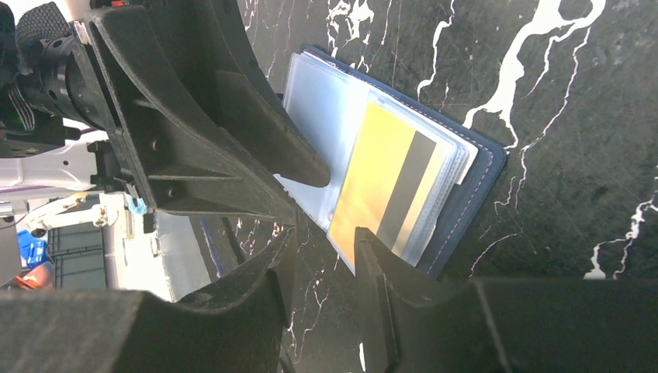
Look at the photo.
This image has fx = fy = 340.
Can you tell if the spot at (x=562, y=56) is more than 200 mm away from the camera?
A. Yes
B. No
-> B
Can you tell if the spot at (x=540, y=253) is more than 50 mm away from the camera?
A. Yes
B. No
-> A
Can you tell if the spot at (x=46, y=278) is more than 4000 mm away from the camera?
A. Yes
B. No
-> B
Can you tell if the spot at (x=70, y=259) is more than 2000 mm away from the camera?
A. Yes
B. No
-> A
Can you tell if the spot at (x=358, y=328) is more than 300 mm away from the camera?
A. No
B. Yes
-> A
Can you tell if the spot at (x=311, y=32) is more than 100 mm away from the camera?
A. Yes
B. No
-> A
